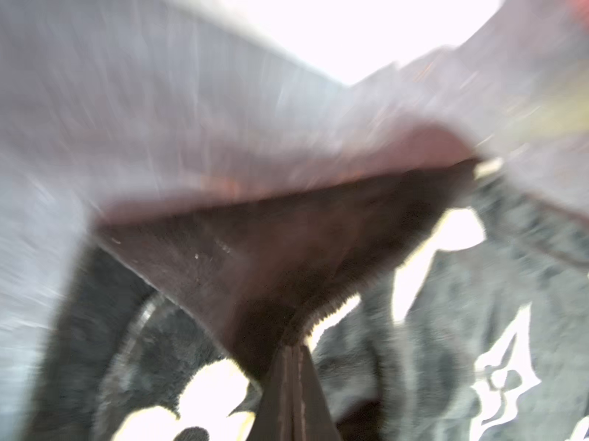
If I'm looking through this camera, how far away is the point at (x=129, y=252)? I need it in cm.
Roughly 14.4cm
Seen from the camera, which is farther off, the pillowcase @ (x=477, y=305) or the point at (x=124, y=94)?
The pillowcase @ (x=477, y=305)
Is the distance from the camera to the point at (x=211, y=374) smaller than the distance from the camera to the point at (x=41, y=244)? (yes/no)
No
